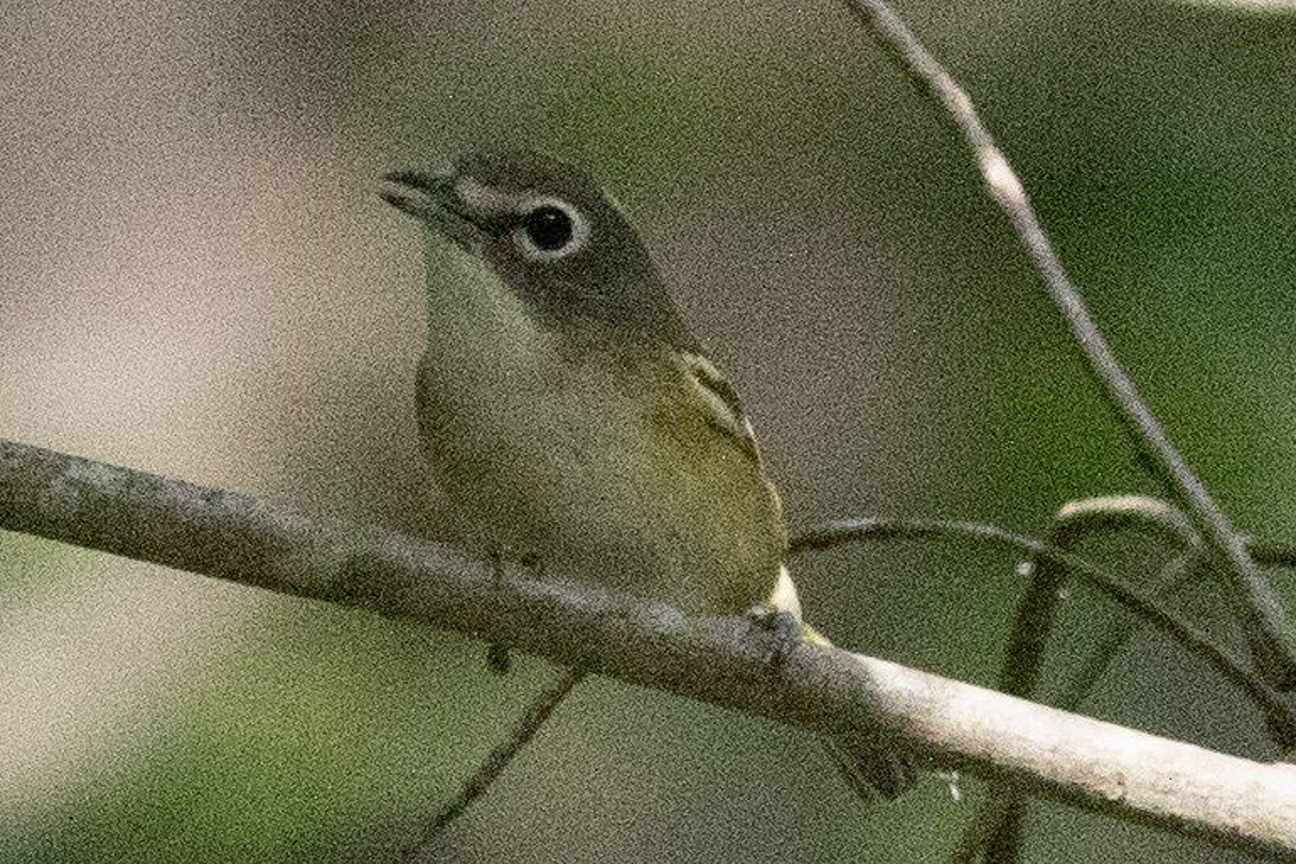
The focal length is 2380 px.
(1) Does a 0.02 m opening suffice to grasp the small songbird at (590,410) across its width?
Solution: no
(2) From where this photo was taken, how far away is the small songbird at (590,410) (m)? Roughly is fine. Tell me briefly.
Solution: Close to 0.31 m.
